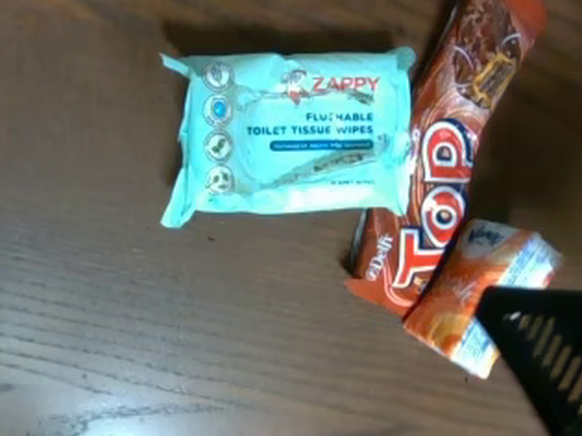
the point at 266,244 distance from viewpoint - 31.2 centimetres
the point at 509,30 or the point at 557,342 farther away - The point at 509,30
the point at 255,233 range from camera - 30.9 centimetres
